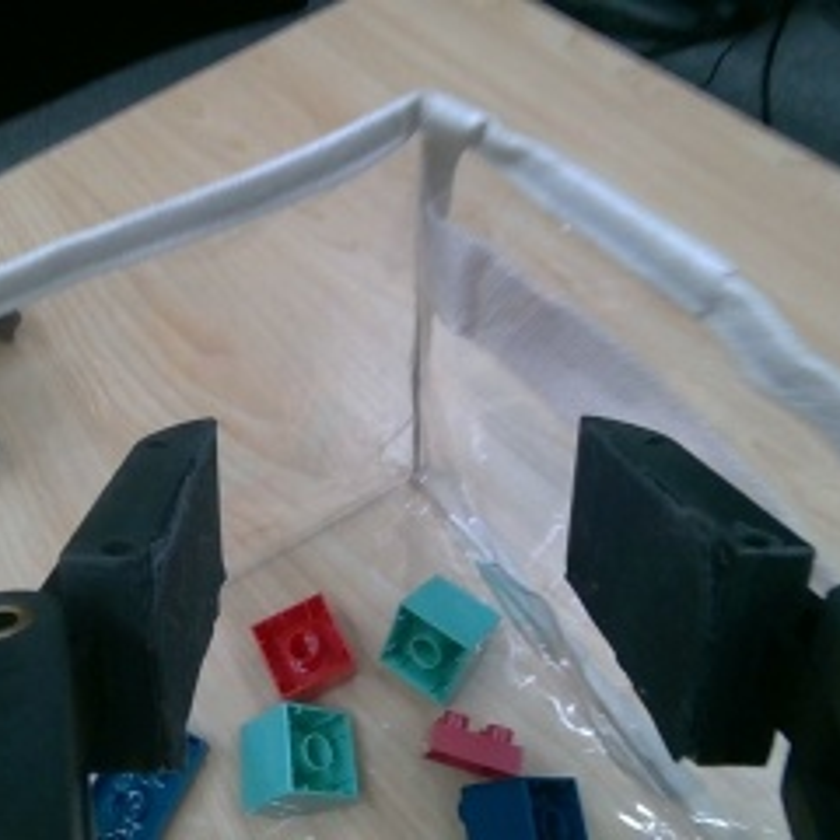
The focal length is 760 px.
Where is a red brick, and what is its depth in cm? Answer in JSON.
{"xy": [302, 642], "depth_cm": 29.9}
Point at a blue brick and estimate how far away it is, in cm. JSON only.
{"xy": [530, 806], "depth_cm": 25.0}
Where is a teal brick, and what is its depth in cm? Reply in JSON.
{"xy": [439, 638], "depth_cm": 28.8}
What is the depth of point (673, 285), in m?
0.146
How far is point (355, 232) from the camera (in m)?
0.438
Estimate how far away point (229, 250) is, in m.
0.438
